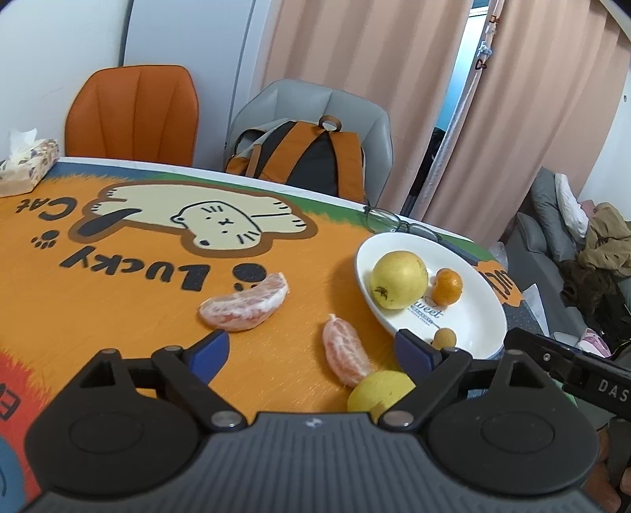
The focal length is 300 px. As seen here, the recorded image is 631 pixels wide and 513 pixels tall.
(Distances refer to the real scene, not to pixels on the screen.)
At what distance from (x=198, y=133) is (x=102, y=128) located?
0.370 metres

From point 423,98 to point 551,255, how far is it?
134.5 cm

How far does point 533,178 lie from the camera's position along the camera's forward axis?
61.40 inches

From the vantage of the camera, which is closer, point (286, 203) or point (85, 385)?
point (85, 385)

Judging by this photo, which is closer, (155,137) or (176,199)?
(176,199)

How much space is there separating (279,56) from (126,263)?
4.441 feet

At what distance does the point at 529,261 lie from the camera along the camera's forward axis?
1.528 meters

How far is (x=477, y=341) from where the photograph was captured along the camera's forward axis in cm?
29.3

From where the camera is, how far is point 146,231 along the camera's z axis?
12.58 inches

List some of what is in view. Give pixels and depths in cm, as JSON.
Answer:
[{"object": "tabletop", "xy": [118, 299], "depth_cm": 23.5}, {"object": "peeled citrus segment", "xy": [346, 357], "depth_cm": 23.1}]

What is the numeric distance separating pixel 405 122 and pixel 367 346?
145.4 centimetres

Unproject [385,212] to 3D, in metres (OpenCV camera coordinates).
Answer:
(0.119, -0.083, 0.469)

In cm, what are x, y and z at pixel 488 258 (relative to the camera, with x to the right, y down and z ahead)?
(34.4, -0.8, 50.2)

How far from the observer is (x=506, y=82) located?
3.726 feet

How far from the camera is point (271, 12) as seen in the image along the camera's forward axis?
0.778 m

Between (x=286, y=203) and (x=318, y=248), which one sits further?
(x=286, y=203)

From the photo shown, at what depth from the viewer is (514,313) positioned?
0.384 metres

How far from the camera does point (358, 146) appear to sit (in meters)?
0.715
